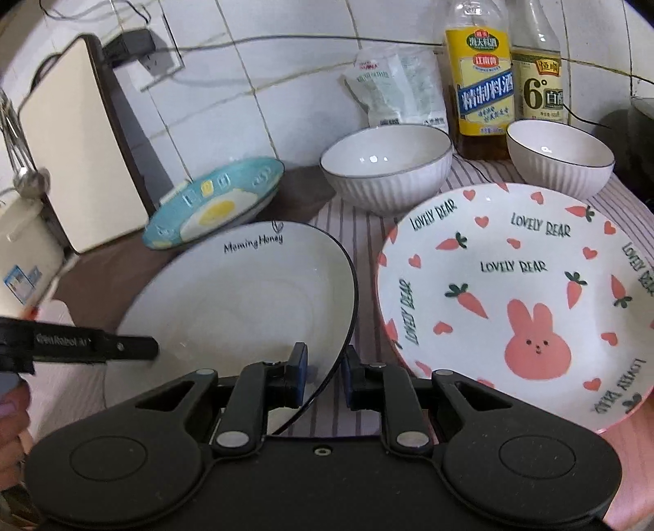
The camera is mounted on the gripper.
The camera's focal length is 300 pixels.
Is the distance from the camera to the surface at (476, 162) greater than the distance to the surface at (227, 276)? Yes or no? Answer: Yes.
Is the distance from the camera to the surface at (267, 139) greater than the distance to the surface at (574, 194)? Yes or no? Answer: Yes.
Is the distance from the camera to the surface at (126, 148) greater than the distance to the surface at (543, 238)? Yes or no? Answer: Yes.
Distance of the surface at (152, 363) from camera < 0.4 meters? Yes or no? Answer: Yes.
